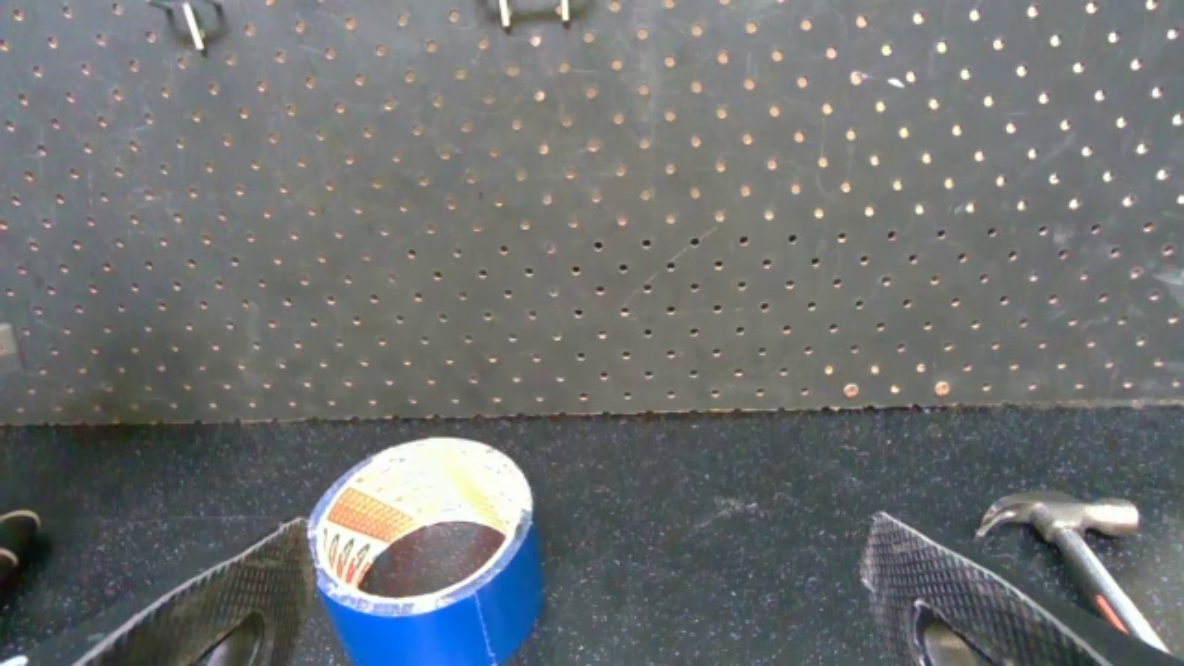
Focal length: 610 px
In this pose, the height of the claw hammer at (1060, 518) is 1.5 centimeters.
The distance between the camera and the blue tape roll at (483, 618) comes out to 22.3 centimeters.
